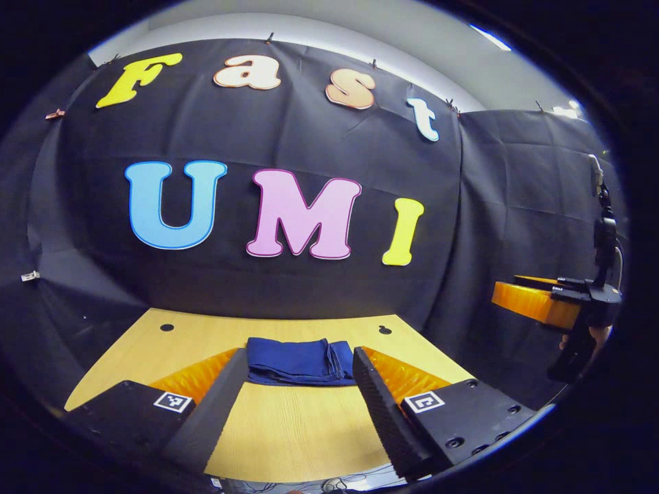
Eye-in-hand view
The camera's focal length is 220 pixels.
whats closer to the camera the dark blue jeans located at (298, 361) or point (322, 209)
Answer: The dark blue jeans located at (298, 361).
